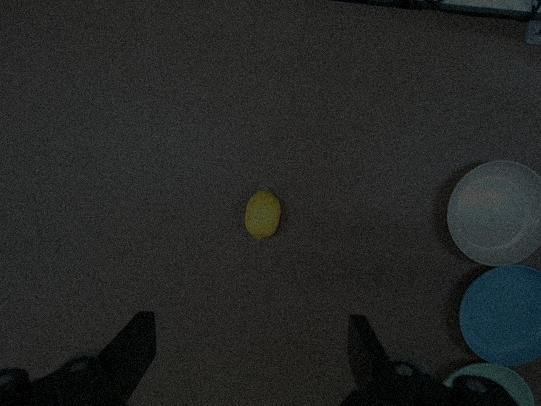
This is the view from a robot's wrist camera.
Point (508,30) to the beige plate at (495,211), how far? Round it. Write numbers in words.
thirty-four centimetres
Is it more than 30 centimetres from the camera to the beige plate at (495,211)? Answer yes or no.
yes
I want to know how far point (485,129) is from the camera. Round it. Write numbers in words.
sixty-two centimetres
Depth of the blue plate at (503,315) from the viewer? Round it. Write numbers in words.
sixty-four centimetres
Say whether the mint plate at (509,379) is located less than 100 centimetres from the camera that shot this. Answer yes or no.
yes
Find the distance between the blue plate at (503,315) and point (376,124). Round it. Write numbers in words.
forty-five centimetres
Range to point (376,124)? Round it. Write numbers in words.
sixty-one centimetres
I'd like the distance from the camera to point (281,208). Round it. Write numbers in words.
sixty-two centimetres
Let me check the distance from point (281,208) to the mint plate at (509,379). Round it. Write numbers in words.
fifty-five centimetres
